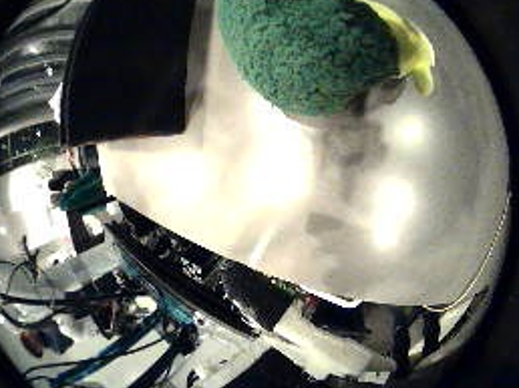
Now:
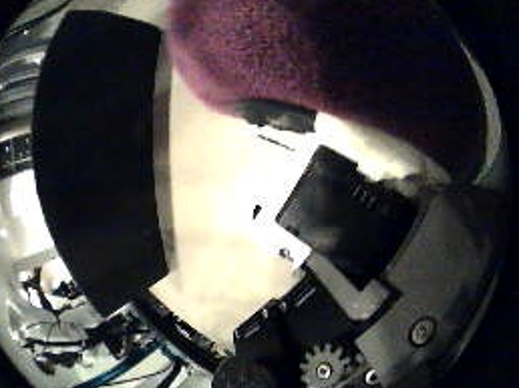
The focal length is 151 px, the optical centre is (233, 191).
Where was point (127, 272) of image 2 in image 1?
[138, 77]
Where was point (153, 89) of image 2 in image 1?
out of view
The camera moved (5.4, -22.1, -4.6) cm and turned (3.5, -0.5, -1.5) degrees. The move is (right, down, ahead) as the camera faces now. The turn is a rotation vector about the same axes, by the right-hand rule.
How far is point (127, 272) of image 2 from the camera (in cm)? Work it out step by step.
Match in image 1: (138, 77)
Lens distortion: too large to triangulate
Depth ≈ 16.5 cm
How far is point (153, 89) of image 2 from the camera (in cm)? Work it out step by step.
Match in image 1: out of view, so can't triangulate
Depth ≈ 15.2 cm
